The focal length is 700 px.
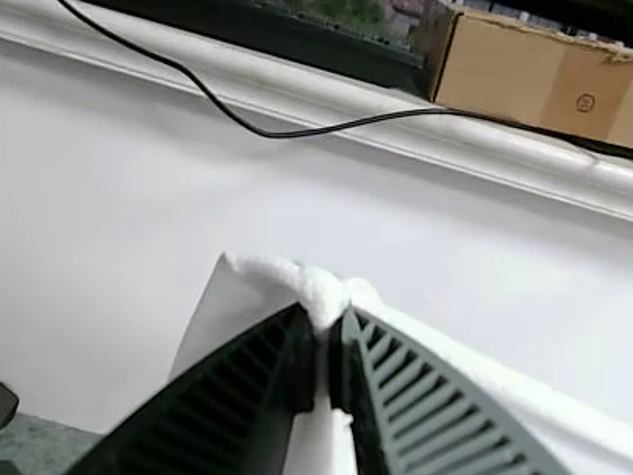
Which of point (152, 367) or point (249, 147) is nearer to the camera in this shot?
point (249, 147)

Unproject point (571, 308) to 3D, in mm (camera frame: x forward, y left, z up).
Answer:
(426, -155, -43)

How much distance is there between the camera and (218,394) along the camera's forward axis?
10.5 centimetres

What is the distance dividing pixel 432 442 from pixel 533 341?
36.6cm

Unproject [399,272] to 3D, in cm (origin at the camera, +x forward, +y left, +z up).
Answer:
(43.1, -5.1, -2.2)

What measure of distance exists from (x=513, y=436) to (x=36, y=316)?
16.68 inches

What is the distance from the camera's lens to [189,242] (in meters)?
0.438

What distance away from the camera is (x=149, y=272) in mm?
448

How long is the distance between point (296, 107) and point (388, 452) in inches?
12.11

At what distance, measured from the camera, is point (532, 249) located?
41.7 cm

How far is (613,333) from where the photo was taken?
0.427m

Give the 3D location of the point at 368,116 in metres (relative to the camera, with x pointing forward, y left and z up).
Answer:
(0.377, -0.028, 0.065)

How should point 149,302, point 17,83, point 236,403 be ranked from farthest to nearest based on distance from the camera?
point 149,302, point 17,83, point 236,403

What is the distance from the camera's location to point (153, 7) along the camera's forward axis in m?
0.395

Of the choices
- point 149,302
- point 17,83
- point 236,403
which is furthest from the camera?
point 149,302

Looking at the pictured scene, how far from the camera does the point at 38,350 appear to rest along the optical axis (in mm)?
470

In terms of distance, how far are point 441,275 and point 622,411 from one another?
0.479 feet

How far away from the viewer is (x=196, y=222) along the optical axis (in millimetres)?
433

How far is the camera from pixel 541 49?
387 millimetres

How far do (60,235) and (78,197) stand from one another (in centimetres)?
2.8

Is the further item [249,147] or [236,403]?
[249,147]

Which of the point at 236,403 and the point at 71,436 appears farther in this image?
the point at 71,436

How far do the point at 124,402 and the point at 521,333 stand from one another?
0.857 feet
